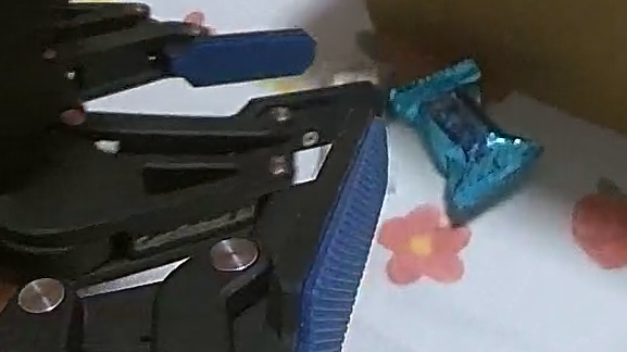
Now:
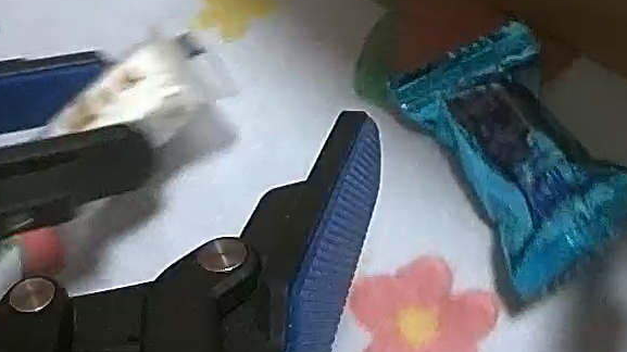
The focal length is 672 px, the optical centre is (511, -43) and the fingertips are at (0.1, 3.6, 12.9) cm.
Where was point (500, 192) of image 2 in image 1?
[451, 151]
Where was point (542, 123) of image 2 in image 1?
[480, 115]
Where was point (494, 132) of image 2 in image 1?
[449, 117]
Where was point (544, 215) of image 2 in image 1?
[475, 163]
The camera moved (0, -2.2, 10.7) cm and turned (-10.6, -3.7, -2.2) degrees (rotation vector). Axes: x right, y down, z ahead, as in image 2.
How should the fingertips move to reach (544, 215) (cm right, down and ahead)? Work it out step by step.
Same point in image 1: (475, 163)
Lens distortion: large, but it has little effect on this depth
Without the rotation = (475, 163) rotated by (10.6, 3.7, 2.2) degrees = (514, 32)
Shift in y = 32 - 215 = -183 px
Pixels from centre = 32 - (-43) = 75 px
Depth = (focal length * move down - pixels from centre * move ahead) / shift = (672 * (-2.2) - 75 * 10.7) / (-183) = (-1478.4 - 802.5) / (-183) = -2280.9 / (-183) = 12.5 cm
Right of the camera: about 0.7 cm
Down from the camera: about 5.1 cm
From the fingertips = (right, down, depth) - fingertips = (0.7, 5.1, 12.5) - (0.1, 3.6, 12.9) = (0.6, 1.5, -0.4) cm
Would the fingertips close on that exact spot? maybe
